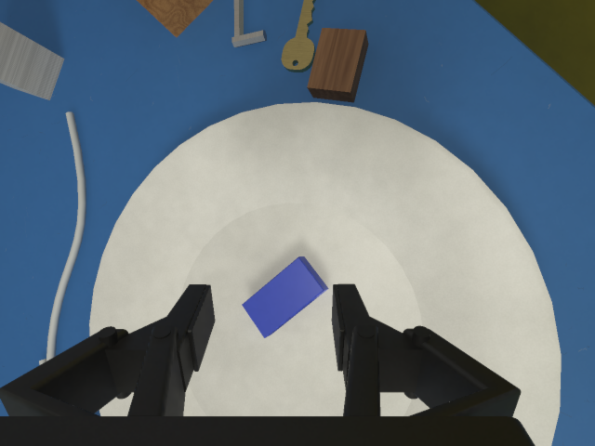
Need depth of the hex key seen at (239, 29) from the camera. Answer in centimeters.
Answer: 23.8 centimeters
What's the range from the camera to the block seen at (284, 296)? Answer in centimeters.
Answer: 20.1 centimeters
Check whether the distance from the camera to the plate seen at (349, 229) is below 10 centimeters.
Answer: no
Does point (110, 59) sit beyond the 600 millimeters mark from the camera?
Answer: no
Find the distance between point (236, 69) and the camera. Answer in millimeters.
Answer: 243 millimeters
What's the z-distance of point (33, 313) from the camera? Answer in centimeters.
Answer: 27.9 centimeters
